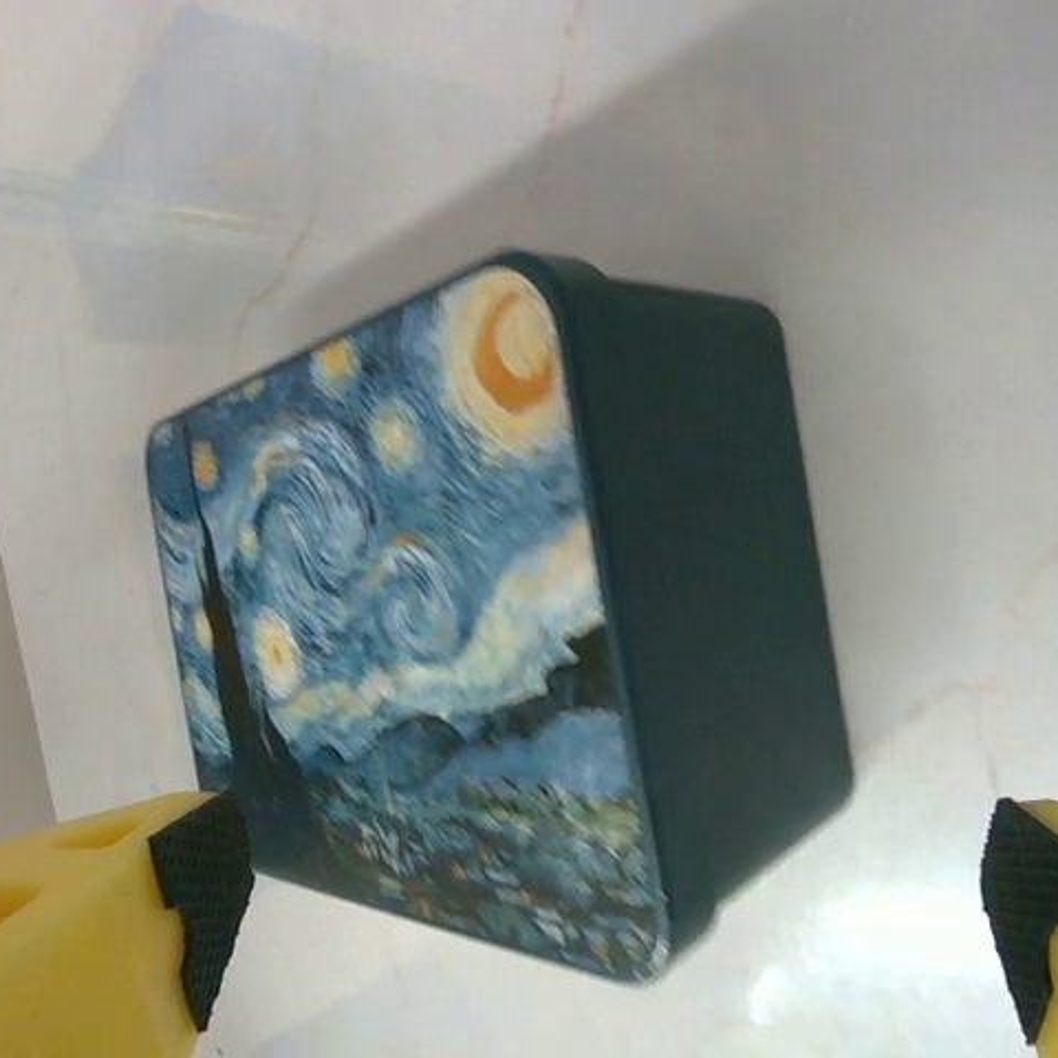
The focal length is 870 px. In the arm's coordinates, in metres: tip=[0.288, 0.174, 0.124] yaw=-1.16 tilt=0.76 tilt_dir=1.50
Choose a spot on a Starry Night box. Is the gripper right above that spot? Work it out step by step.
Starry Night box: pixel (488, 556)
Going straight down, the gripper lands at: (963, 635)
Offset right in the image ≈ -0.061 m
Offset up in the image ≈ 0.019 m
Image right, in the arm's axes = (cos(yaw), sin(yaw)) = (cos(-1.16), sin(-1.16)) = (0.399, -0.917)
Image up, in the arm's axes = (-sin(yaw), cos(yaw)) = (0.917, 0.399)
Move = offset right × image right + offset up × image up = -0.061 × (0.399, -0.917) + 0.019 × (0.917, 0.399) = (-0.007, 0.064) m
Target = tip + move = (0.288, 0.174) + (-0.007, 0.064) = (0.281, 0.238) m
Length of the move = √((-0.007)² + 0.064²) = 0.064 m
Lined up (within 0.02 m)? 0.064 ≥ 0.02, so no
